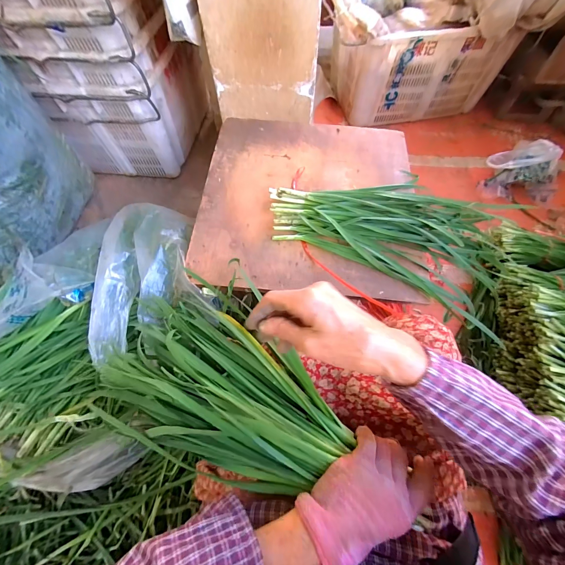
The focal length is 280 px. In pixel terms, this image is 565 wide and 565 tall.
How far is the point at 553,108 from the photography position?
1.12 meters

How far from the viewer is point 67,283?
50.6 centimetres

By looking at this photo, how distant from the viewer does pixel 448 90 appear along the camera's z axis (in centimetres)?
109.6

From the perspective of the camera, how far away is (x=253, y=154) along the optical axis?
23.40 inches

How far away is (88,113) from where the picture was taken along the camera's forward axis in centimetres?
85.3

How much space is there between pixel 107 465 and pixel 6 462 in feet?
0.49

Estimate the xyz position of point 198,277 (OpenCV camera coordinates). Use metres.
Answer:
(-0.142, -0.009, 0.465)

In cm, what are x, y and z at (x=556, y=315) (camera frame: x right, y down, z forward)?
(60.3, 7.2, 60.9)

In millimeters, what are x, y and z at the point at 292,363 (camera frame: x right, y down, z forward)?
(12, 103, 349)

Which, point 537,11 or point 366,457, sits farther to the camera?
point 537,11

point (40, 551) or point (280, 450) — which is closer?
point (280, 450)

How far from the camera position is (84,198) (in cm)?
99.4

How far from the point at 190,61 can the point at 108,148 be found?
0.44 metres

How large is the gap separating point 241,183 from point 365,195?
247 millimetres

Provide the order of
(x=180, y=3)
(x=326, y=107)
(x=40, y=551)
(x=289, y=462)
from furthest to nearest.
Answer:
(x=326, y=107) > (x=180, y=3) > (x=40, y=551) > (x=289, y=462)

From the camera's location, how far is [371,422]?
0.36 meters

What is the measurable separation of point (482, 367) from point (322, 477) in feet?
2.16

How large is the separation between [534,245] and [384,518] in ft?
2.72

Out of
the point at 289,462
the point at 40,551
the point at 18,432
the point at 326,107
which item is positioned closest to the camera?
the point at 289,462

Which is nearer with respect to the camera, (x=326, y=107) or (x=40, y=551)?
(x=40, y=551)

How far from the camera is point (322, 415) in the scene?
322mm

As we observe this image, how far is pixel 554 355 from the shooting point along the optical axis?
0.58 metres

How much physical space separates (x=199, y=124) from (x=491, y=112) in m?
1.29
